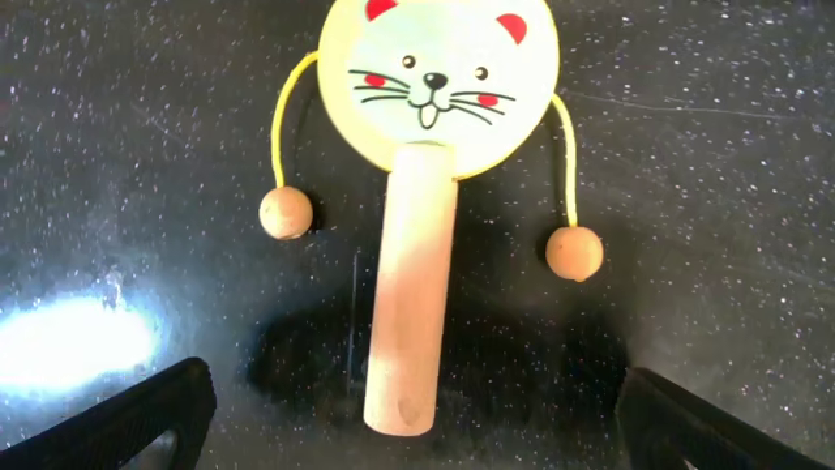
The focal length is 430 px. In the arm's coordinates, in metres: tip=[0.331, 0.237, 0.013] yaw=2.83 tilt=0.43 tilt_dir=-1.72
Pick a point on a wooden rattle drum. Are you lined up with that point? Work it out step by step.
Wooden rattle drum: pixel (418, 261)
Spot straight below the gripper: (416, 370)
Error right in the image ≈ 0.000 m
Error up in the image ≈ 0.026 m
Image right, in the arm's axes = (cos(yaw), sin(yaw)) = (cos(2.83), sin(2.83)) = (-0.952, 0.307)
Image up, in the arm's axes = (-sin(yaw), cos(yaw)) = (-0.307, -0.952)
Move = error right × image right + error up × image up = 0.000 × (-0.952, 0.307) + 0.026 × (-0.307, -0.952) = (-0.008, -0.025) m
Target = tip + move = (0.331, 0.237) + (-0.008, -0.025) = (0.323, 0.212) m
Distance to move = √((-0.008)² + (-0.025)²) = 0.026 m
Lined up (within 0.02 m)? 0.026 ≥ 0.02, so no
